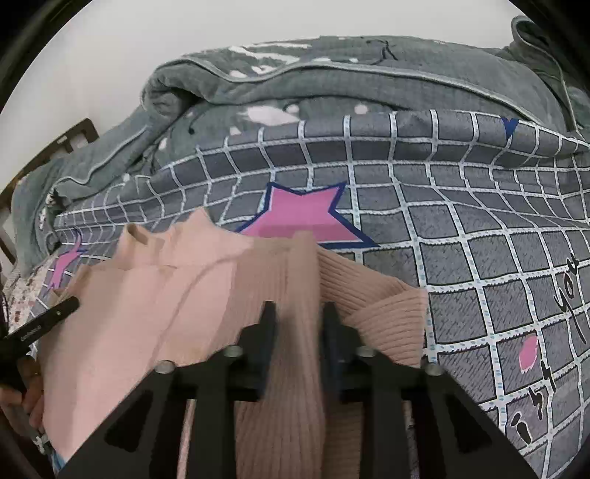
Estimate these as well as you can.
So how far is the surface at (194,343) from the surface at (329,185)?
My estimate is 7.1 inches.

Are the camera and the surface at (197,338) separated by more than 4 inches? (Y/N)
Y

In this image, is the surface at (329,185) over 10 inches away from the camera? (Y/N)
N

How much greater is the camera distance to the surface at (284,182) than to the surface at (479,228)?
My estimate is 3.6 inches.

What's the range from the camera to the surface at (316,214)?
The depth is 7.5 inches.

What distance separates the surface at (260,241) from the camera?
It's roughly 6.7 inches from the lens.

